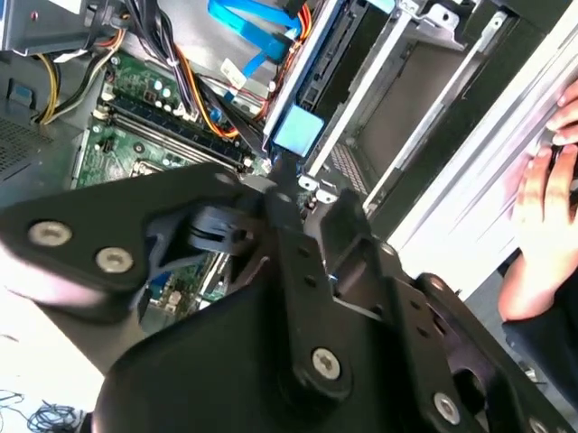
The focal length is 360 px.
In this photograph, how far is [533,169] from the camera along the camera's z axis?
0.39m

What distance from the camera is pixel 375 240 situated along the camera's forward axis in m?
0.13

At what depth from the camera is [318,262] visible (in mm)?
92

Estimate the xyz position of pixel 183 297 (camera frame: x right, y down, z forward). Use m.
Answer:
(-0.130, 0.104, 0.446)

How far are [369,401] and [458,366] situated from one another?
0.04 meters

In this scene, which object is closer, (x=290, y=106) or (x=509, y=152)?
(x=290, y=106)

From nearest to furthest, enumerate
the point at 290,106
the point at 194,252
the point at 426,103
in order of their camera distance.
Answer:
the point at 194,252 < the point at 290,106 < the point at 426,103

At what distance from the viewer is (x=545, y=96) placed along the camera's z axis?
367 mm

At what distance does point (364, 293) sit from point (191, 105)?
25.6cm

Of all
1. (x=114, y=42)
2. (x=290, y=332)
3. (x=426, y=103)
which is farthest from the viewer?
(x=114, y=42)

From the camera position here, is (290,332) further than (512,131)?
No

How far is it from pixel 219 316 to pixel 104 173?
36.5cm

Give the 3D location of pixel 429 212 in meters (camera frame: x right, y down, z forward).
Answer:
(0.171, -0.001, 0.431)

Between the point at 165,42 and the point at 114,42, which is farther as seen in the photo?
the point at 114,42

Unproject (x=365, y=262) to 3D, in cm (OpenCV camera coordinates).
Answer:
(2.6, 1.6, 11.9)

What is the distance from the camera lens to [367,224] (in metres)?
0.14

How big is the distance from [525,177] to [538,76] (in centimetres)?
10.9

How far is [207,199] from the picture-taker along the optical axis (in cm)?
10.1

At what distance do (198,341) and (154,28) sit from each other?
26.1 cm

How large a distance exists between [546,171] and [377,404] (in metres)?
0.41

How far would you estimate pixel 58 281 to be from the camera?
0.204 feet

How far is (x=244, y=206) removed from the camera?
111mm

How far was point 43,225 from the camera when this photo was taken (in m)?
0.07
